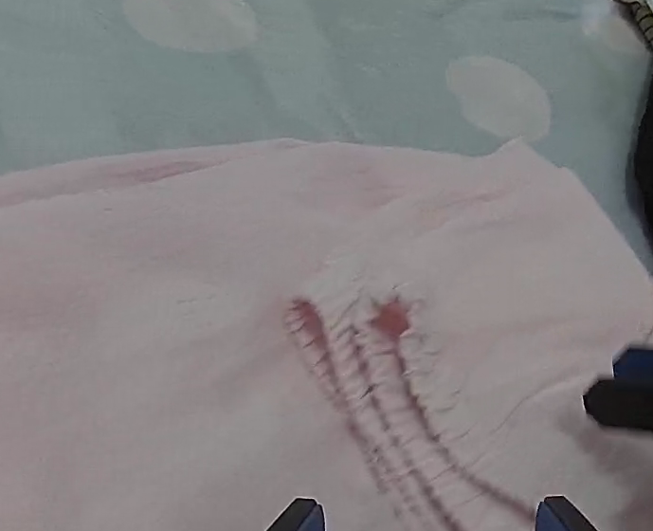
In terms of distance from the camera, does the surface at [99, 510] exceed the surface at [627, 234]?
=> No.
Say the depth of the pink garment at [50, 376]. (Unit: mm)
=> 240mm.
When you look at this photo, can you tell me which of the two, the surface at [488, 103] or the surface at [27, 107], is positioned farther away from the camera that took it?
=> The surface at [488, 103].
I need the actual distance from the pink garment at [50, 376] to the surface at [99, 510], not the on-screen one. (Unit: mm)
=> 51mm.
